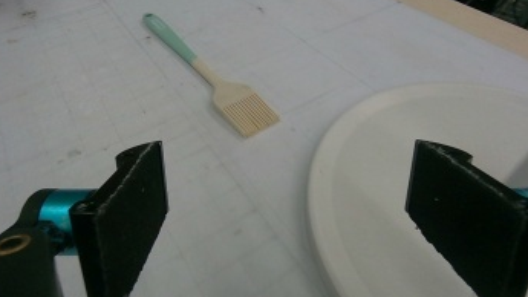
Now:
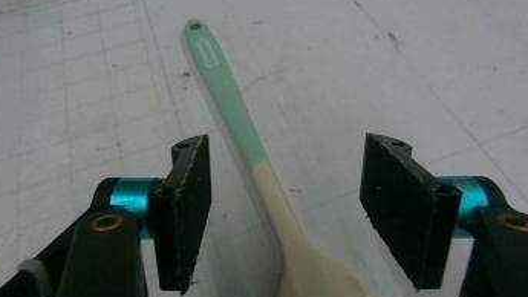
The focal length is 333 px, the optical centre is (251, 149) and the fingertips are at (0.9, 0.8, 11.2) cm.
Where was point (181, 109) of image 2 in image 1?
[150, 52]
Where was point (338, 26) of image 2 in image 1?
[231, 8]
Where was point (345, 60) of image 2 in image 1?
[235, 20]
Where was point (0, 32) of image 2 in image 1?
[22, 35]
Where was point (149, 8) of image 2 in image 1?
[117, 13]
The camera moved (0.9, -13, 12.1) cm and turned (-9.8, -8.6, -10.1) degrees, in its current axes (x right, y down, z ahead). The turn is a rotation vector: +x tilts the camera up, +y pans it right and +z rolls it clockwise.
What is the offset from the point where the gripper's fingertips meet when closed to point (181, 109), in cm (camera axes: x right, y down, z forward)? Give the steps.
Same point in image 1: (150, 52)
Lens distortion: small
Without the rotation = (150, 52) rotated by (9.8, 8.6, 10.1) degrees = (221, -22)
Parallax in y = -22 − 109 = -131 px
Pixels from centre = -22 − 149 = -171 px
Depth = (focal length × move down − pixels from centre × move ahead) / parallax = (333 × (-13) − (-171) × 12.1) / (-131) = (-4329 − (-2069.1)) / (-131) = -2259.9 / (-131) = 17.3 cm
Right of the camera = (x − centre x) × depth / focal length = (181 − 251) × 17.3 / 333 = -3.6 cm
Down from the camera = (y − centre y) × depth / focal length = (109 − 149) × 17.3 / 333 = -2.1 cm
Offset = (right, down, depth) − fingertips = (-3.6, -2.1, 17.3) − (0.9, 0.8, 11.2) = (-4.5, -2.9, 6.1) cm
Would the fingertips close on that exact spot? no
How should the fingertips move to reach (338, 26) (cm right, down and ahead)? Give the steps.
Same point in image 1: (231, 8)
Lens distortion: small
Without the rotation = (231, 8) rotated by (9.8, 8.6, 10.1) degrees = (315, -63)
Parallax in y = -63 − 26 = -89 px
Pixels from centre = -63 − 149 = -212 px
Depth = (focal length × move down − pixels from centre × move ahead) / parallax = (333 × (-13) − (-212) × 12.1) / (-89) = (-4329 − (-2565.2)) / (-89) = -1763.8 / (-89) = 19.8 cm
Right of the camera = (x − centre x) × depth / focal length = (338 − 251) × 19.8 / 333 = 5.2 cm
Down from the camera = (y − centre y) × depth / focal length = (26 − 149) × 19.8 / 333 = -7.3 cm
Offset = (right, down, depth) − fingertips = (5.2, -7.3, 19.8) − (0.9, 0.8, 11.2) = (4.3, -8.1, 8.6) cm
Would the fingertips close on that exact spot? no
